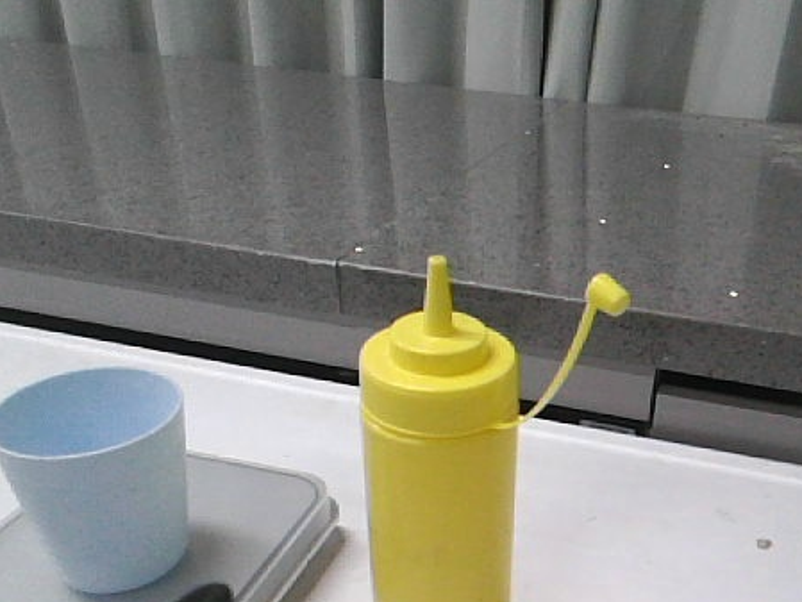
Which of the cup or the bottle at 442,417 would a right-to-left scan of the image pass over second? the cup
Is it wrong to say that the bottle at 442,417 sits right of the cup from the camera's point of view? no
To set a cup down right next to the scale at 263,524, which side of the image should it go on, right or left? left
